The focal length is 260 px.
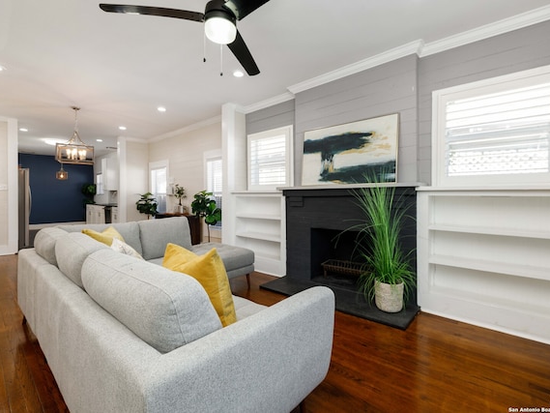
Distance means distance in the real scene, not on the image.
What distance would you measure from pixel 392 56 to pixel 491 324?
9.39 feet

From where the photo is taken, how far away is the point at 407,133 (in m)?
2.82

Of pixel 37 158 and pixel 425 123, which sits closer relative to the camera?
pixel 425 123

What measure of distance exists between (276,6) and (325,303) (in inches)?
93.0

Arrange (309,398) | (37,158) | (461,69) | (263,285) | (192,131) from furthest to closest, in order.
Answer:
(37,158)
(192,131)
(263,285)
(461,69)
(309,398)

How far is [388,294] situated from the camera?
8.37ft

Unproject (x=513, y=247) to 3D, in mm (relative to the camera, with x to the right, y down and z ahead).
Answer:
(2251, 382, 2402)

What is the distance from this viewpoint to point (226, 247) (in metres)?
3.42

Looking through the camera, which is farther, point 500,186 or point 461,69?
point 461,69

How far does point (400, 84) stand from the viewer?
9.35ft

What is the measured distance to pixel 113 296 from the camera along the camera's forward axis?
3.38 ft

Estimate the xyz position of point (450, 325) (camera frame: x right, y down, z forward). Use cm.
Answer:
(163, 110, 238)

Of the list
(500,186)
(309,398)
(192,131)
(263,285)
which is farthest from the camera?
(192,131)

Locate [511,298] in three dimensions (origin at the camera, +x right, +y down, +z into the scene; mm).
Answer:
(2240, 868, 2410)

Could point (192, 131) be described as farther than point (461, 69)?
Yes

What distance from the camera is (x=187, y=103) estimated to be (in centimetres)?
448

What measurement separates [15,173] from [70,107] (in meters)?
2.13

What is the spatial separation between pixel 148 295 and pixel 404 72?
3203 millimetres

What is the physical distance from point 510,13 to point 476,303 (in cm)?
263

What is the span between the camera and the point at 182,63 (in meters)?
3.17

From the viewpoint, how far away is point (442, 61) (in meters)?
2.71

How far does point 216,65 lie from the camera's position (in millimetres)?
3226

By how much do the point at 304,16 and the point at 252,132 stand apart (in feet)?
7.91
